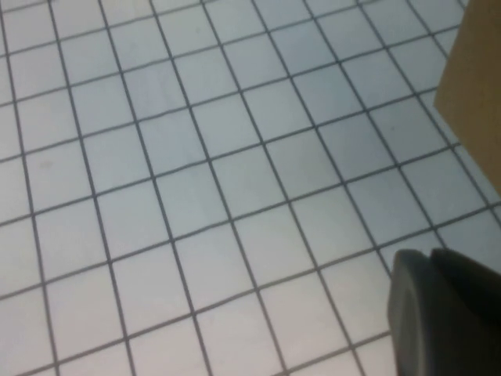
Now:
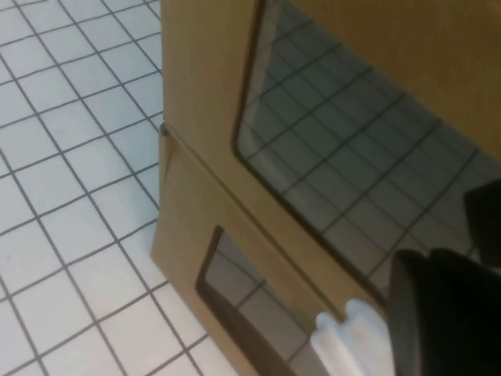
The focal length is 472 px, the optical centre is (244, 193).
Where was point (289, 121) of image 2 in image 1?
out of view
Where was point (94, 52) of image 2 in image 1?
out of view
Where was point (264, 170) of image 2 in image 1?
out of view
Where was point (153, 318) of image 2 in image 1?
out of view
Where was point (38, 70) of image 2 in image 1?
out of view
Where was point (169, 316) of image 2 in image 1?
out of view
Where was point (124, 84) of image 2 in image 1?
out of view
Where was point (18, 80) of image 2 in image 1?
out of view
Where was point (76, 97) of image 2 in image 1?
out of view
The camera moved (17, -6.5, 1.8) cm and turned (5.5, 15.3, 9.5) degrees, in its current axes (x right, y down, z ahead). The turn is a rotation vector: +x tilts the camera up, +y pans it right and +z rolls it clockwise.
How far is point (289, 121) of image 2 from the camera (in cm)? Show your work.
Match in image 1: out of view, so can't triangulate
Depth by eye ≈ 17.3 cm
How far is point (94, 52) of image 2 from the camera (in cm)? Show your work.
Match in image 1: out of view, so can't triangulate
Depth by eye ≈ 47.5 cm
